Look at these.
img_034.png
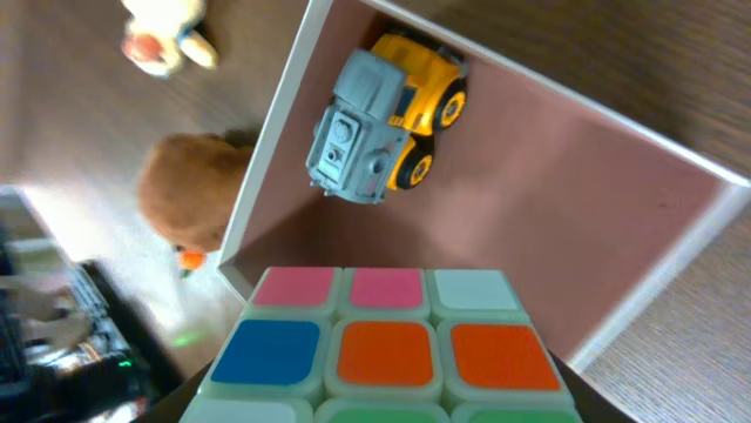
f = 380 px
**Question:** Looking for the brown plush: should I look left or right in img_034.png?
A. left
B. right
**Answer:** A

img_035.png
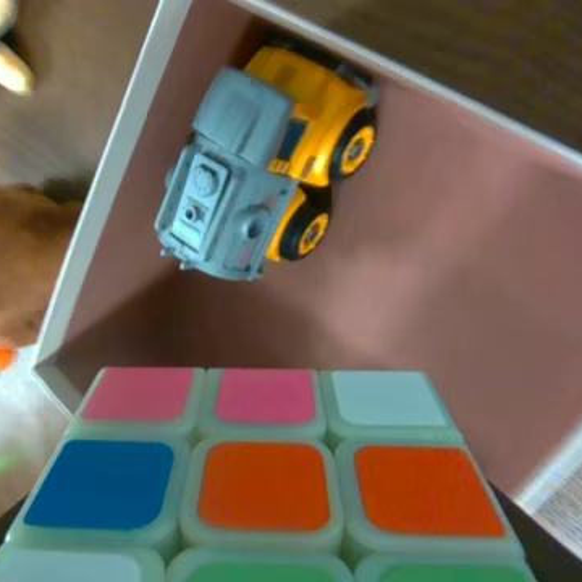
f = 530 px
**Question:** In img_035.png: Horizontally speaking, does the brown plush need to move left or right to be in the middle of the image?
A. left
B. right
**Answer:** B

